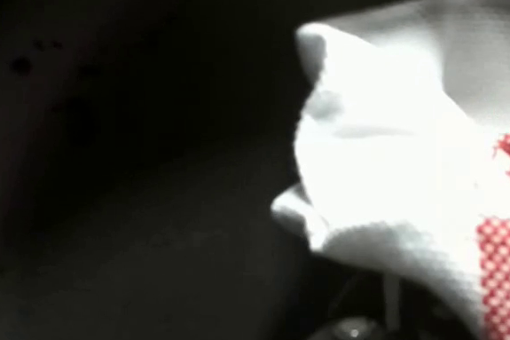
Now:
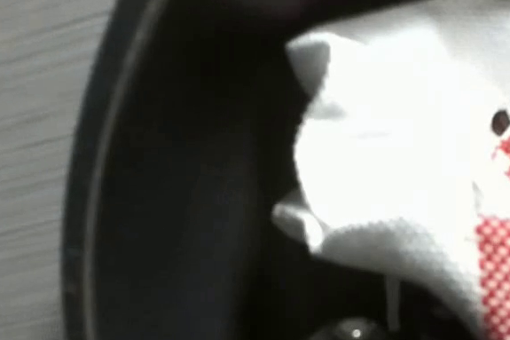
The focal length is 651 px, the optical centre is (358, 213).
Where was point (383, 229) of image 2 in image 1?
moved
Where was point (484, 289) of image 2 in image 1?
moved
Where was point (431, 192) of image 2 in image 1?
moved
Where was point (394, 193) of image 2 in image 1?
moved
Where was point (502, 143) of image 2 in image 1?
moved
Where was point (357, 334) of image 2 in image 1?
on the gripper
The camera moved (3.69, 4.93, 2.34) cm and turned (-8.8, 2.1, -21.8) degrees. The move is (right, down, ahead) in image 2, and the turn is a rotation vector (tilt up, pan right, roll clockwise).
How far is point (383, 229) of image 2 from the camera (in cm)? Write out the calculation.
Match in image 1: it moved, so can't triangulate
Depth ≈ 11.9 cm
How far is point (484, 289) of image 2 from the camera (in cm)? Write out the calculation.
Match in image 1: it moved, so can't triangulate
Depth ≈ 11.1 cm
